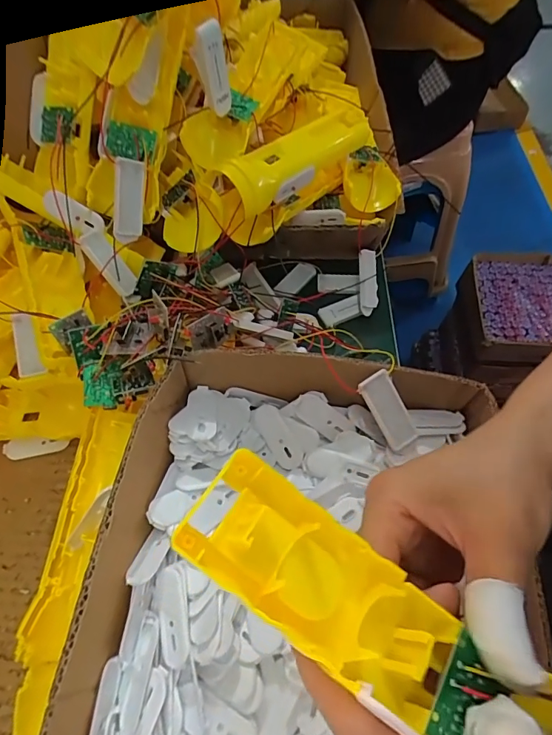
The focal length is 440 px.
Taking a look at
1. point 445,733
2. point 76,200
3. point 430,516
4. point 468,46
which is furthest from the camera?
point 468,46

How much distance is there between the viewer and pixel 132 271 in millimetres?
340

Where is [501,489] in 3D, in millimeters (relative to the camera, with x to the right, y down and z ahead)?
(93, 51, 180)

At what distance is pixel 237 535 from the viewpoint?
156 mm

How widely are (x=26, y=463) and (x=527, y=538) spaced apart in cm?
34.1

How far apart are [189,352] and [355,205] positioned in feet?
0.726

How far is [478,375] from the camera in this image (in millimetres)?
892

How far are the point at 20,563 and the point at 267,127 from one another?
0.415 m

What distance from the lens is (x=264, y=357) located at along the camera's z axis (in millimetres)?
284

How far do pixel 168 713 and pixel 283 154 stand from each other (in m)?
0.374

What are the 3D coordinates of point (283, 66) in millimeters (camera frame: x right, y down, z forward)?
(6, -273, 394)

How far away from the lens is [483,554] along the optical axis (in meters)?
0.173

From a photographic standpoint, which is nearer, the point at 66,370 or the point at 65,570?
the point at 65,570

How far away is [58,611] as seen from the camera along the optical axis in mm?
262

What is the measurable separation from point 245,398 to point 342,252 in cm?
20.4

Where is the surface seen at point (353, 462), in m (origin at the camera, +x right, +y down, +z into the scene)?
(0.052, 0.064, 0.292)

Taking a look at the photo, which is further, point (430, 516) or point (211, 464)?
point (211, 464)

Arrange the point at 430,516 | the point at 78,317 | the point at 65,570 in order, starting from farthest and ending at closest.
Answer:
1. the point at 78,317
2. the point at 65,570
3. the point at 430,516

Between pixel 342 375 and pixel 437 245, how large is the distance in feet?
3.243

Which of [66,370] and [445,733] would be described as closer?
[445,733]

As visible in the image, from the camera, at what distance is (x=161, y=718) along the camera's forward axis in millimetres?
223

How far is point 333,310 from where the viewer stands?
41.0 cm

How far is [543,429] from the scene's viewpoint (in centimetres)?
20.2
